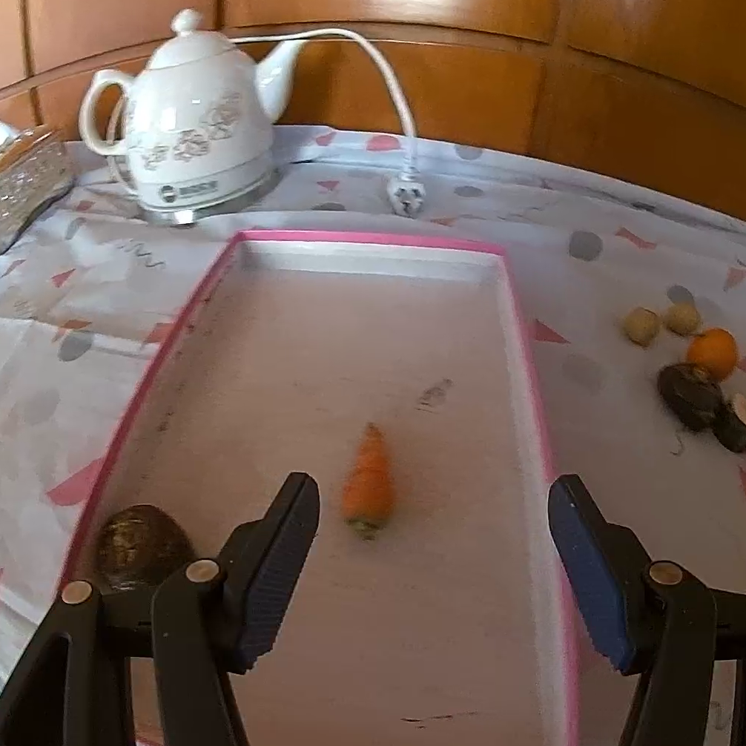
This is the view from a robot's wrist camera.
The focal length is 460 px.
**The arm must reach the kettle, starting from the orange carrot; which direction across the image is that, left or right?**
Left

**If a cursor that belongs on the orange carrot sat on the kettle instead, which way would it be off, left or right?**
Left

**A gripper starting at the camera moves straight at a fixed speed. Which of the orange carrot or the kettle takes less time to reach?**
The orange carrot

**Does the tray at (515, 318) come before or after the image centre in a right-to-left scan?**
Before

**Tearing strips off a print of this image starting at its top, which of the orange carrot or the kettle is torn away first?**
The kettle

